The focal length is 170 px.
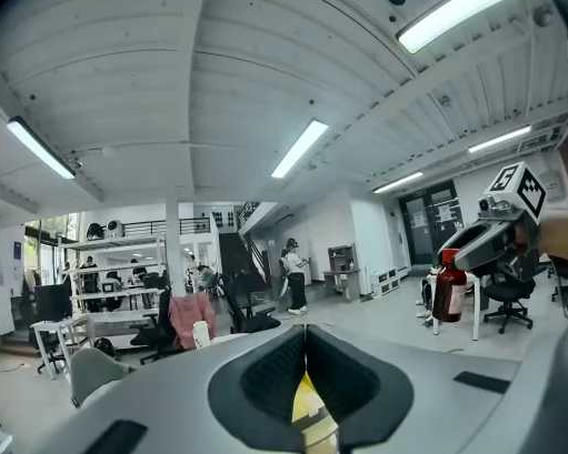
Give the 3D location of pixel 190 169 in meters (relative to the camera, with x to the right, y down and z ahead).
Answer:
(-1.409, -0.879, 2.361)

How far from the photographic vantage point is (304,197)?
13.980 ft

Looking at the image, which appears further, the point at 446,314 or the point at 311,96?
the point at 311,96

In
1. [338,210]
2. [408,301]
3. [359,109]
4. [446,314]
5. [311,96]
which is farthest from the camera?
[338,210]

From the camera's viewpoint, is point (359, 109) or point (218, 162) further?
point (218, 162)

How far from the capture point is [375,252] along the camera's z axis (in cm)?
375.4

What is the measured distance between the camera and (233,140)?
2.184 m

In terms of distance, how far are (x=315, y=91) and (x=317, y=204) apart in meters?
3.290

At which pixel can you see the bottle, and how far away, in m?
(448, 288), 0.163 m

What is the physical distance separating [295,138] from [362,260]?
2.906m

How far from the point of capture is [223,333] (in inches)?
103.44

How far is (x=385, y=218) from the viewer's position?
422.9 cm

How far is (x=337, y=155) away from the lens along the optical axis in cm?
273.2

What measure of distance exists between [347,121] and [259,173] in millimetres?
1812

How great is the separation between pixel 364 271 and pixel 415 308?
143.3cm

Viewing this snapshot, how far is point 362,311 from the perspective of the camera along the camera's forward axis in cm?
269.6

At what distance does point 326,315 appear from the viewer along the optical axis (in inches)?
114.78

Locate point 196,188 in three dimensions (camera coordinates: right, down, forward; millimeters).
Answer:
(-1808, -813, 3295)
